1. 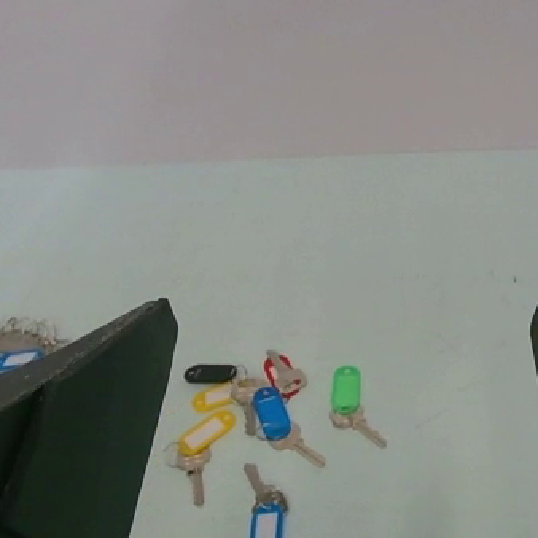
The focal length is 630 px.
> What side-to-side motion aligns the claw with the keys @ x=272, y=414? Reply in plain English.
Estimate: 0.064 m to the left.
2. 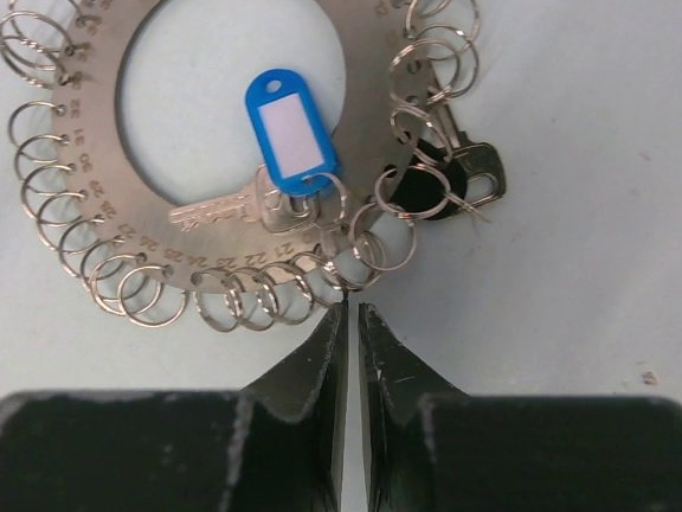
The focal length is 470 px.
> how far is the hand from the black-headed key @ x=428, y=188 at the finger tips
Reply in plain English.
Roughly 0.048 m.
